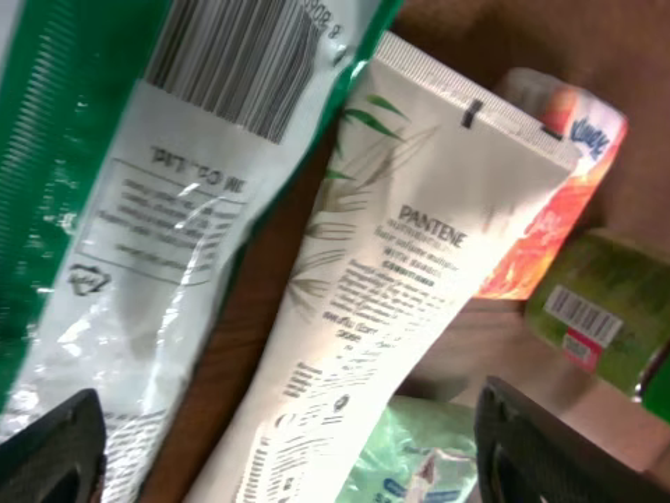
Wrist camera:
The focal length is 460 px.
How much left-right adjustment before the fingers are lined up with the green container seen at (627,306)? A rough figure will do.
16 centimetres to the right
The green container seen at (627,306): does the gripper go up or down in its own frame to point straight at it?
down
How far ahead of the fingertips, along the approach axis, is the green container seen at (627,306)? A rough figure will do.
10 centimetres
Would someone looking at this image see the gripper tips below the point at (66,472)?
no
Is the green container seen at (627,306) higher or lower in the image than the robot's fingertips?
higher
